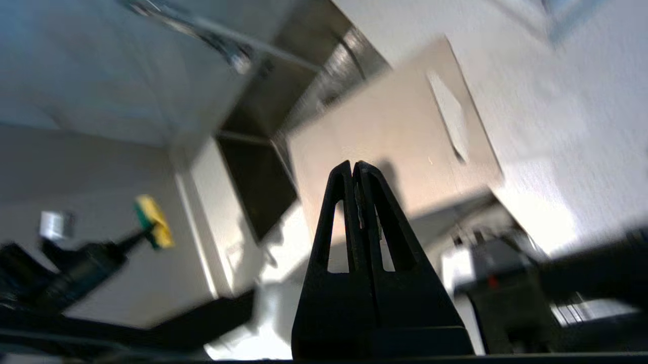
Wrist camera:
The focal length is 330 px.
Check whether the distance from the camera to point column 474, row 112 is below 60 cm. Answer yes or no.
yes
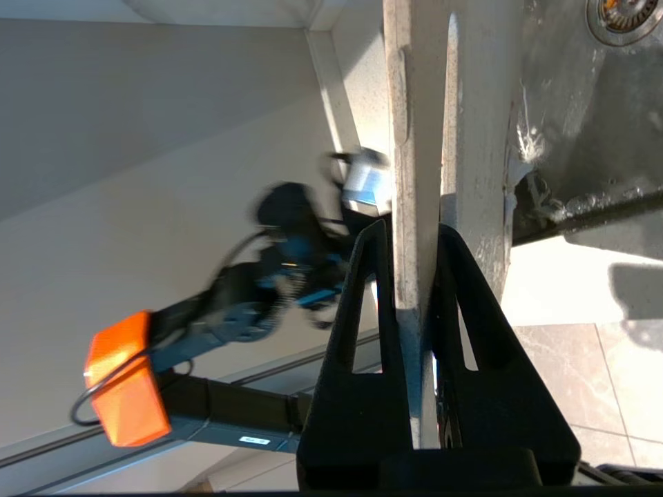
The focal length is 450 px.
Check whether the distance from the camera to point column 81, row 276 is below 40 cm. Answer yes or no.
no
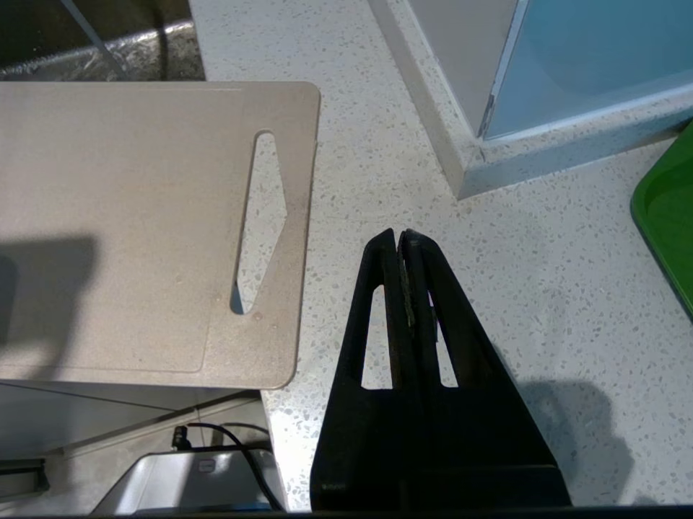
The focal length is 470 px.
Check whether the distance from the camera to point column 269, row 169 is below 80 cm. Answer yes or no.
yes
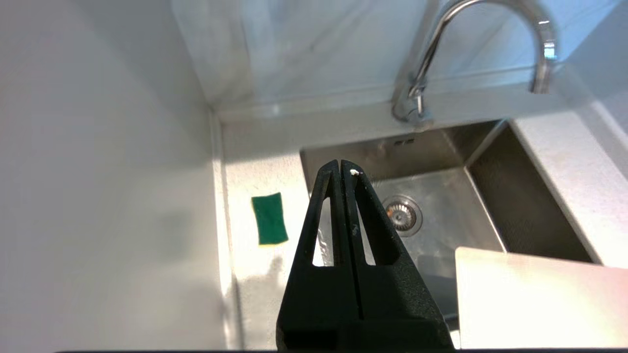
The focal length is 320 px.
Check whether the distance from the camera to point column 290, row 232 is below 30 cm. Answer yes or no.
no
